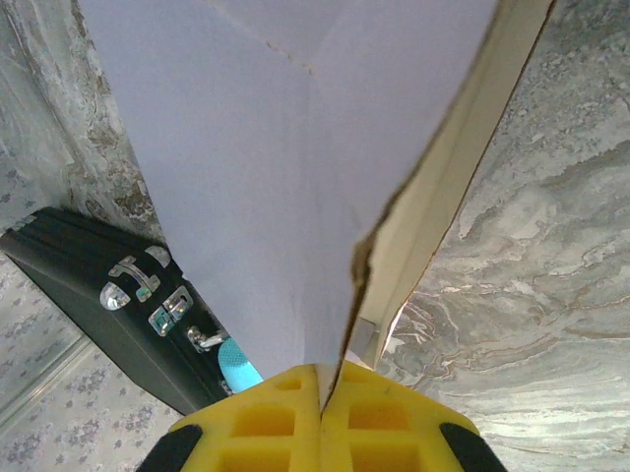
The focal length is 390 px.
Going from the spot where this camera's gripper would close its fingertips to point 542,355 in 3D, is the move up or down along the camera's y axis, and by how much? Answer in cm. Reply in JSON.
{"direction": "down", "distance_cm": 2.0}

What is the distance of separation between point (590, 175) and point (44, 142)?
0.376 metres

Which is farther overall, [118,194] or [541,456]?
[118,194]

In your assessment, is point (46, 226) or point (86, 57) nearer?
point (86, 57)

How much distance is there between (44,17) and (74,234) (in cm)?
20.5

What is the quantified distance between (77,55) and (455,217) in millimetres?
220

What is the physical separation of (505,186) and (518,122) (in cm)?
2.4

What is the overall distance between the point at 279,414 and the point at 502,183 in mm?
107

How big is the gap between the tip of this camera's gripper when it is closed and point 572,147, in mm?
100

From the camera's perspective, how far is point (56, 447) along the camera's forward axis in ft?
2.088

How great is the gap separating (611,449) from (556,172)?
171mm

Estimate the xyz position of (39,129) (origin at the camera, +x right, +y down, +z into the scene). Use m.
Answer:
(-0.223, -0.087, 0.307)

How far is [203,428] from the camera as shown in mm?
64

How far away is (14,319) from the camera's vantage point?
1.864ft

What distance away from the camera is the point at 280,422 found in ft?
0.239

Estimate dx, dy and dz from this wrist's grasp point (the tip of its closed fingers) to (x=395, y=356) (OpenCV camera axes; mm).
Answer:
(50, 43, 157)

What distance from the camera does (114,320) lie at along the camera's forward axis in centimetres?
30.9

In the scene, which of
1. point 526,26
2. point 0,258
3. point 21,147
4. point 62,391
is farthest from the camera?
point 62,391

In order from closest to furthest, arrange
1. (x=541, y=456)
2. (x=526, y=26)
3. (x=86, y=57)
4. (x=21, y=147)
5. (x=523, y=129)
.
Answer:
(x=526, y=26)
(x=523, y=129)
(x=86, y=57)
(x=541, y=456)
(x=21, y=147)

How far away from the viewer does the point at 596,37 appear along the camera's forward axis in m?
0.094

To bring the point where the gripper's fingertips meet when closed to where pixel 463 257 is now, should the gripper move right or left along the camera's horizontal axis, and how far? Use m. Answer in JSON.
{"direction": "right", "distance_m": 0.062}

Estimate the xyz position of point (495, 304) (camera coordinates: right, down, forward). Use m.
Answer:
(0.081, 0.031, 0.172)

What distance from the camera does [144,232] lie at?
334mm

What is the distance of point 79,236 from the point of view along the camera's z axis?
1.150 ft

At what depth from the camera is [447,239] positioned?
0.162 m

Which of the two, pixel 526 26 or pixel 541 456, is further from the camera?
pixel 541 456

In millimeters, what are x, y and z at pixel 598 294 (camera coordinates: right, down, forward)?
(105, 22, 142)
